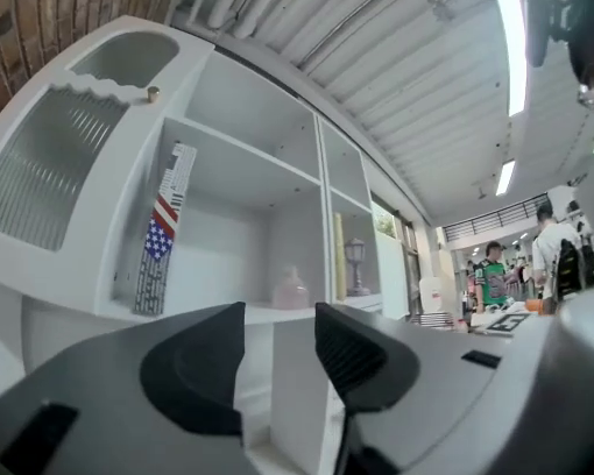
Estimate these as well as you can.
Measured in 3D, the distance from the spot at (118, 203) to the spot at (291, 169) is 33.9 cm.
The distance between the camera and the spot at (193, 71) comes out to 24.3 cm.
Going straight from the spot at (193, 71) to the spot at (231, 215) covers 39.8 cm.
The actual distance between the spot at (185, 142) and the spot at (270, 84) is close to 35.3 cm.
